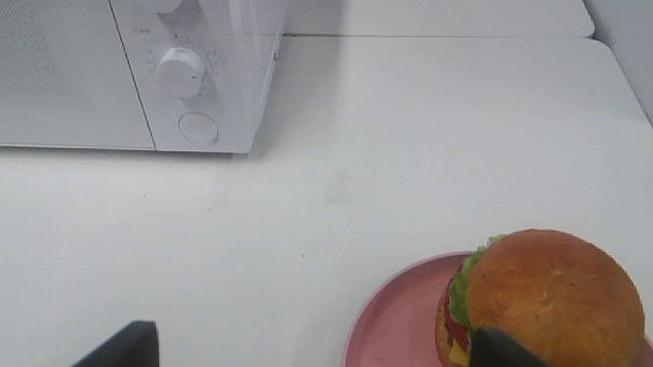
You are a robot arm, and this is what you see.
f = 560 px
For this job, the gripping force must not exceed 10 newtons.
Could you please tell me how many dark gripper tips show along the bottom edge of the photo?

Two gripper tips

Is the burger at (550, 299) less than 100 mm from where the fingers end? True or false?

False.

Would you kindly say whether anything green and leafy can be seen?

Yes, some green lettuce is visible.

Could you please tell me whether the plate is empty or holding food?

Holding food

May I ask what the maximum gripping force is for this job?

The maximum gripping force is 10 newtons.

